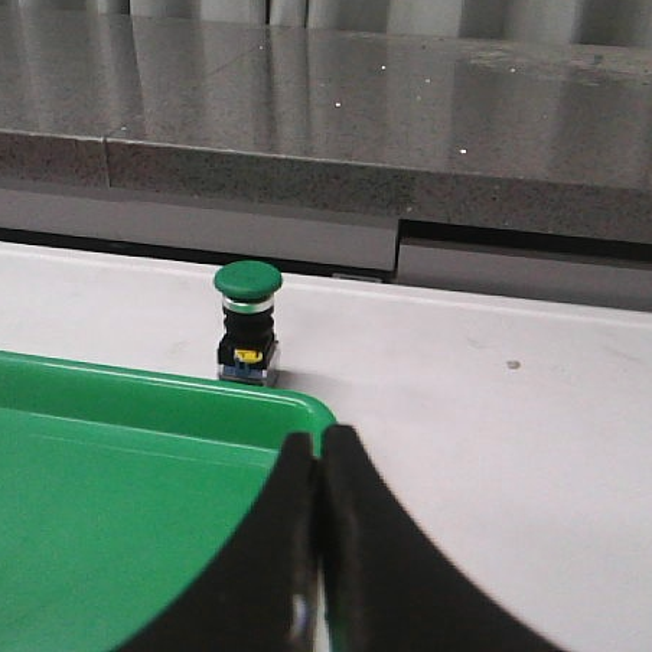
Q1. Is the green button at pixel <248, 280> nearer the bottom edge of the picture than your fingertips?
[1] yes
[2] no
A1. [2]

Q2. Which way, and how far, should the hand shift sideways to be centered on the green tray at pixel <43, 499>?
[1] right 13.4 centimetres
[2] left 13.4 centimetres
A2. [2]

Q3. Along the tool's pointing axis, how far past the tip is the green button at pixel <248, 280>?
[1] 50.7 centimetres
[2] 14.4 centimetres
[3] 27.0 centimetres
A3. [3]

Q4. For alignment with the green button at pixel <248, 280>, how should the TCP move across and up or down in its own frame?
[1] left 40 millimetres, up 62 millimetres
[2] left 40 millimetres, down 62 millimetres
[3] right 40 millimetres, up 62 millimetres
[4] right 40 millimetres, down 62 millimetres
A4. [2]

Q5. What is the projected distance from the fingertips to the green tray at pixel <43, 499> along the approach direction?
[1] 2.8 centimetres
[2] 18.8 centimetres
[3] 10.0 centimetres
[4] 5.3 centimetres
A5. [2]

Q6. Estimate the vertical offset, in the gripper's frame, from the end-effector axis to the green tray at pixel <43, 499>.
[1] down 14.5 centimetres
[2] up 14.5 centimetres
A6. [1]

